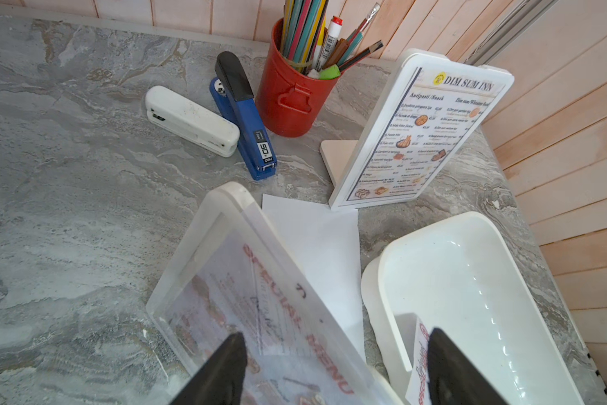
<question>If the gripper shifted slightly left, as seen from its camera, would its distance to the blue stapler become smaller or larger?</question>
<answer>Smaller</answer>
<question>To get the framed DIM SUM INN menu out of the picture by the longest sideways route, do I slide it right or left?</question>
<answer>Left</answer>
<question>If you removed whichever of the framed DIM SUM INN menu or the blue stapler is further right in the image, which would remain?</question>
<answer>The blue stapler</answer>
